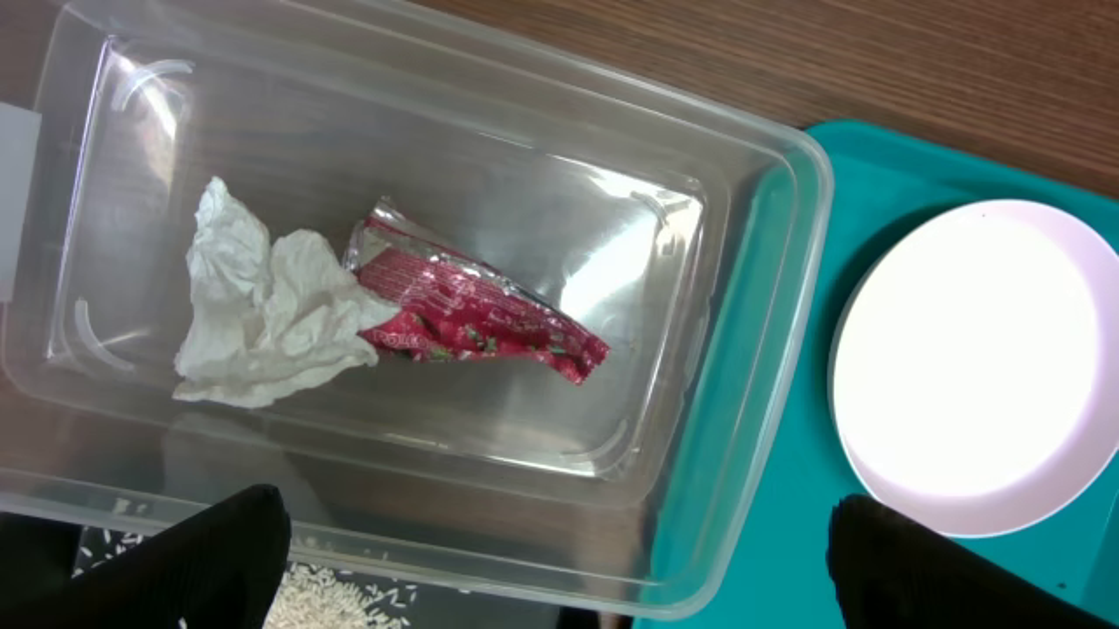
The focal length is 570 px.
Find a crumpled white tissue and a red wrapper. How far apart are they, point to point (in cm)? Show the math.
Crumpled white tissue: pixel (264, 315), depth ≈ 24.5 cm
Red wrapper: pixel (481, 315), depth ≈ 25.9 cm
Gap across the image ≈ 9.2 cm
Depth gap = 25.9 − 24.5 = 1.4 cm
Distance = √(gap across the image² + depth gap²) = √(9.2² + 1.4²) = 9.3 cm
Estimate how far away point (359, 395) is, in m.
0.291
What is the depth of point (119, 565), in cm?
6.5
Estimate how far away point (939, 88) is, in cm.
30.9
